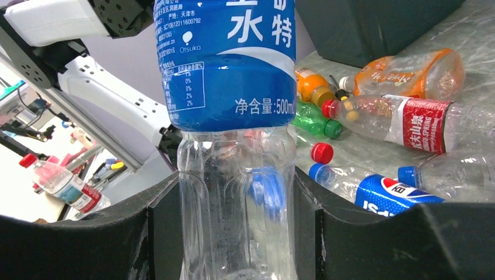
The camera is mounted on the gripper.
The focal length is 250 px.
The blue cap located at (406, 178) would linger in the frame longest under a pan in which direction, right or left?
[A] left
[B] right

B

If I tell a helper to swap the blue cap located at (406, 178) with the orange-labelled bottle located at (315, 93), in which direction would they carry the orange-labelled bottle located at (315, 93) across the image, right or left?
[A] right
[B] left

A

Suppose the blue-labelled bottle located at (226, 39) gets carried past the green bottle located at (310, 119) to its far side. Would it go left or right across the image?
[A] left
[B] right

B

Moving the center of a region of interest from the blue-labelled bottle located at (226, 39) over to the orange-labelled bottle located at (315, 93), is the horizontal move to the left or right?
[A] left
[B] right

B

